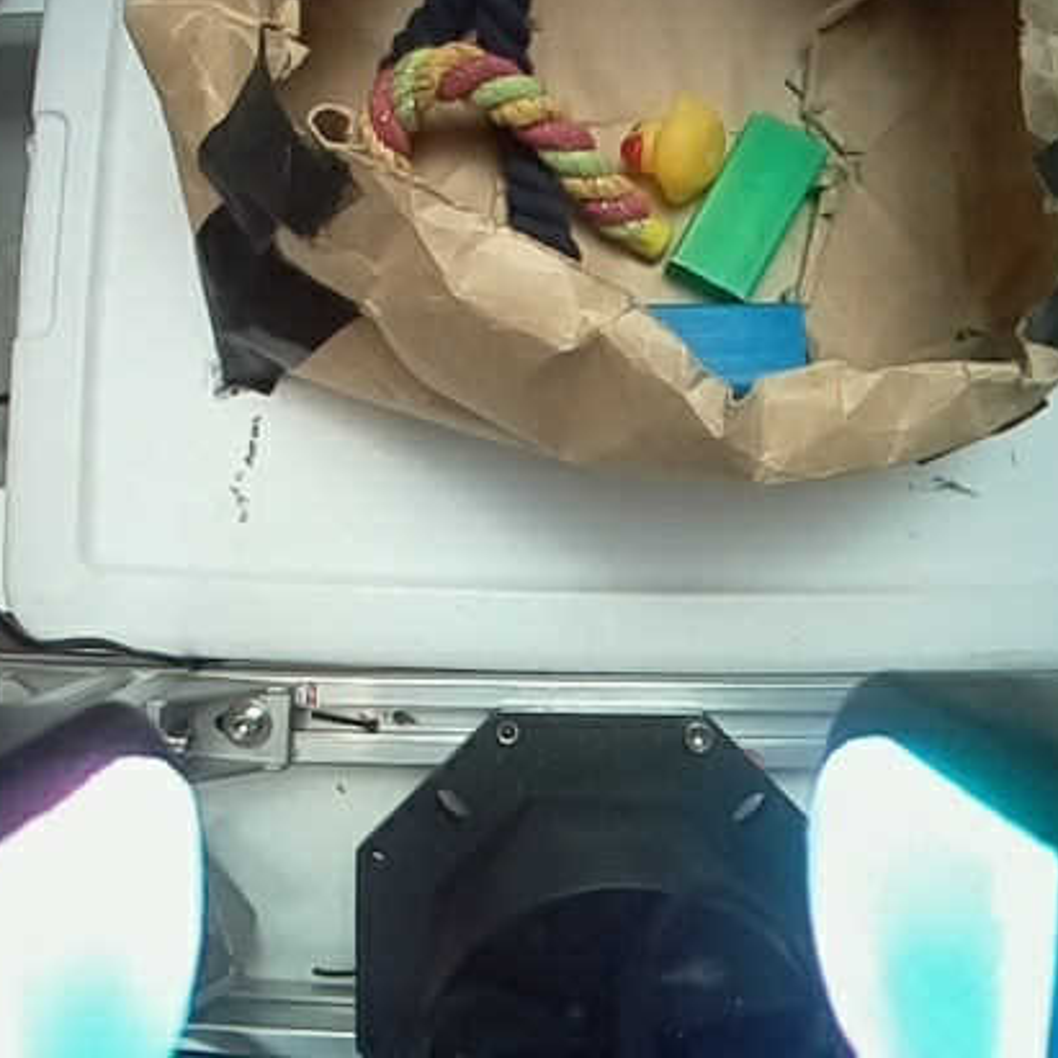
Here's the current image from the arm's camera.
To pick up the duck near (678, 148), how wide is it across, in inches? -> 1.1 inches
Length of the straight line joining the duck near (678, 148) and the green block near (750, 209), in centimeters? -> 3.1 centimeters
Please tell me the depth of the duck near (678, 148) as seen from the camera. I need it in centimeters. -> 27.3 centimeters
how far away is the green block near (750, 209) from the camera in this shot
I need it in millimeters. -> 277 millimeters
